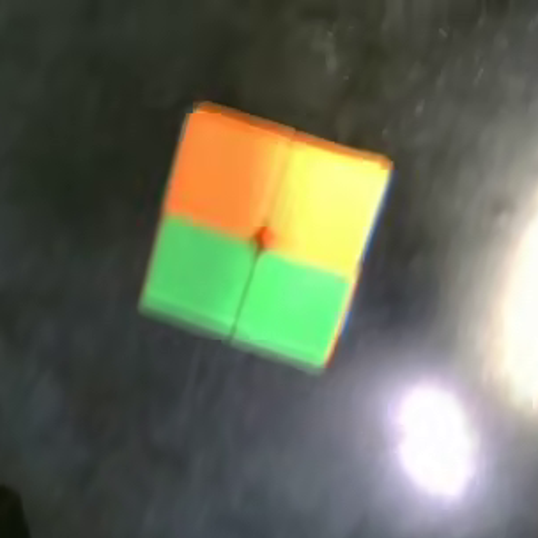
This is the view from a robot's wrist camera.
### Teleop here, how wide is the colour cube at x=276, y=193 so I can set the jaws (m)? Digits only.
0.052

### Say the depth of the colour cube at x=276, y=193. Use m. Digits only.
0.145

